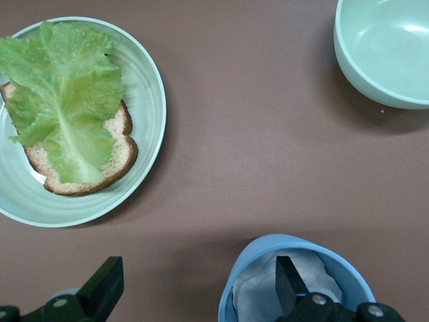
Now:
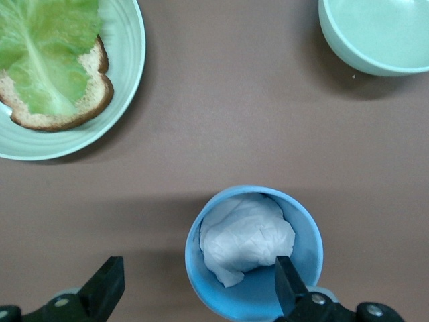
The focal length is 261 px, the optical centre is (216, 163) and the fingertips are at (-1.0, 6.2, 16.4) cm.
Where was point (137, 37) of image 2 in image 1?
[158, 97]
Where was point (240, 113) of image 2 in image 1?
[266, 160]
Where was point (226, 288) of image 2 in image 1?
out of view
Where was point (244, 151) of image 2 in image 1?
[273, 199]
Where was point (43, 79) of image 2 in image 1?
[72, 149]
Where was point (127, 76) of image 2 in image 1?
[150, 135]
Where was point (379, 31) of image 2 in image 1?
[402, 63]
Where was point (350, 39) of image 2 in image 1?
[373, 75]
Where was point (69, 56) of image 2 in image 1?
[96, 123]
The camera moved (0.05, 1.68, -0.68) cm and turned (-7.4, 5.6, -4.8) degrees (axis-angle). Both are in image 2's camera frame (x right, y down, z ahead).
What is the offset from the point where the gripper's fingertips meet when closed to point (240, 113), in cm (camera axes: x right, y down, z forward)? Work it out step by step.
In image 1: (266, 160)
Lens distortion: small
Without the rotation = (266, 160) rotated by (7.4, -5.6, 4.8) degrees = (242, 129)
Disparity in y = 129 - 113 = 16 px
Pixels from centre = 129 - 163 = -34 px
Depth = (focal length * move down - pixels from centre * move ahead) / disparity = (261 * 1.68 - (-34) * (-0.68)) / 16 = (438.48 - 23.12) / 16 = 415.36 / 16 = 26.0 cm
Right of the camera = (x - centre x) * depth / focal length = (240 - 216) * 26.0 / 261 = 2.4 cm
Down from the camera = (y - centre y) * depth / focal length = (113 - 163) * 26.0 / 261 = -5.0 cm
Offset = (right, down, depth) - fingertips = (2.4, -5.0, 26.0) - (-1.0, 6.2, 16.4) = (3.4, -11.2, 9.6) cm
Between the fingers? no
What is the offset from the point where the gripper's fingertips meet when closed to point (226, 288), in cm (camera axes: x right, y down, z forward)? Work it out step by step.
In image 1: out of view, so can't triangulate
Depth ≈ 17.0 cm
Right of the camera = (x - centre x) * depth / focal length = (226 - 216) * 17.0 / 261 = 0.7 cm
Down from the camera = (y - centre y) * depth / focal length = (288 - 163) * 17.0 / 261 = 8.1 cm
Offset = (right, down, depth) - fingertips = (0.7, 8.1, 17.0) - (-1.0, 6.2, 16.4) = (1.7, 1.9, 0.6) cm
Between the fingers? no
